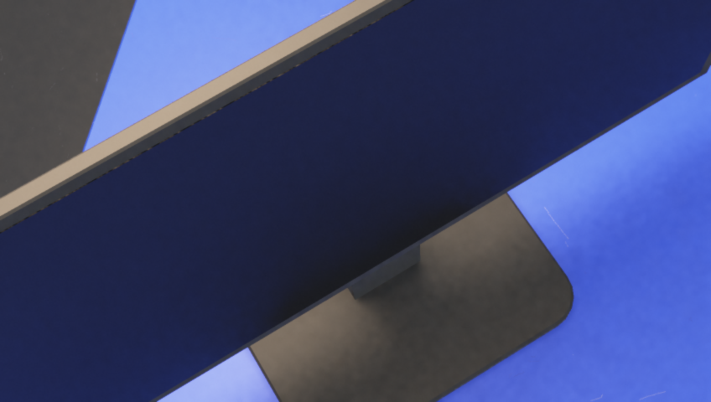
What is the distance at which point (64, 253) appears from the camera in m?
0.443

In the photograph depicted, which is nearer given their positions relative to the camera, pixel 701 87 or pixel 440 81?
pixel 440 81

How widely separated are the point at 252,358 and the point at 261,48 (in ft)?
0.821

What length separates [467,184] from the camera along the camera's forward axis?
65.6 centimetres

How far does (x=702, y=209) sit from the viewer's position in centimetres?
78.8

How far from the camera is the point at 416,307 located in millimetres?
766

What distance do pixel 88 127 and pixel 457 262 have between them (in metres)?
0.645

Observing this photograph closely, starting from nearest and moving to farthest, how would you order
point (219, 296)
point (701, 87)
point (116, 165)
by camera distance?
point (116, 165) → point (219, 296) → point (701, 87)

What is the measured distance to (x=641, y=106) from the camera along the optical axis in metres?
0.720

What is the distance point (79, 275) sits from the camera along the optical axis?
1.536 feet

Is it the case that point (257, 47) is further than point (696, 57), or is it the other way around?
point (257, 47)

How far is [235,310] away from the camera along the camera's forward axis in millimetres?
617

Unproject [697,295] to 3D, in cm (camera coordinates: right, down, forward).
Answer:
(24.2, 6.7, 76.6)

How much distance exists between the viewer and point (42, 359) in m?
0.524

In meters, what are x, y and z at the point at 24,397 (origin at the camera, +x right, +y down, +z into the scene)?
(-0.169, 0.101, 0.553)

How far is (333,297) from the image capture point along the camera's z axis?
0.773m

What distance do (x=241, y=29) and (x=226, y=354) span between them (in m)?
0.301

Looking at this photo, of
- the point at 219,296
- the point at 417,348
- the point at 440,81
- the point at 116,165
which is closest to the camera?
the point at 116,165

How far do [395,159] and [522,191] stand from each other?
0.268 m

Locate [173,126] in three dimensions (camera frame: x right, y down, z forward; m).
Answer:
(-0.068, -0.028, 0.406)

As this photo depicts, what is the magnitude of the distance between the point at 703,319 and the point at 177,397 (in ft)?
1.232

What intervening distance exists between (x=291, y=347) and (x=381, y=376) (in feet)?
0.220

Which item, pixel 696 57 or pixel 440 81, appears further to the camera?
pixel 696 57
